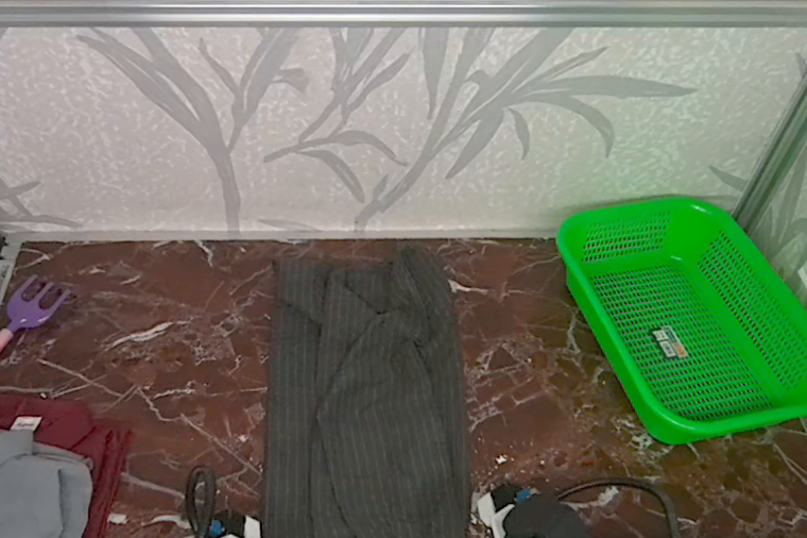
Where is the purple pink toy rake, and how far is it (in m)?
(33, 309), 1.142 m
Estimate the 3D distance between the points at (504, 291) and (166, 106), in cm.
56.6
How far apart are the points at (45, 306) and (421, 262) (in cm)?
56.2
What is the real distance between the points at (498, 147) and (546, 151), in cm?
7.3
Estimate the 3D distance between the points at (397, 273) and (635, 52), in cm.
43.8
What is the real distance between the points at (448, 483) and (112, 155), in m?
0.682
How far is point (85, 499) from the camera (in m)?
0.902
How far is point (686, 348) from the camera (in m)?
1.109
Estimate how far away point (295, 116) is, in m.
1.126
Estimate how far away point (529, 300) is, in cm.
118.5
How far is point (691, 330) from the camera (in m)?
1.130
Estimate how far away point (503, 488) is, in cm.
85.0
